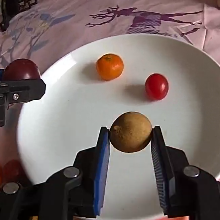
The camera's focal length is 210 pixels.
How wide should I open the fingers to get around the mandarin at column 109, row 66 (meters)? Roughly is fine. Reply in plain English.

About 0.04 metres, judging by the image.

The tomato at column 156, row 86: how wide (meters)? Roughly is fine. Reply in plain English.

0.03 metres

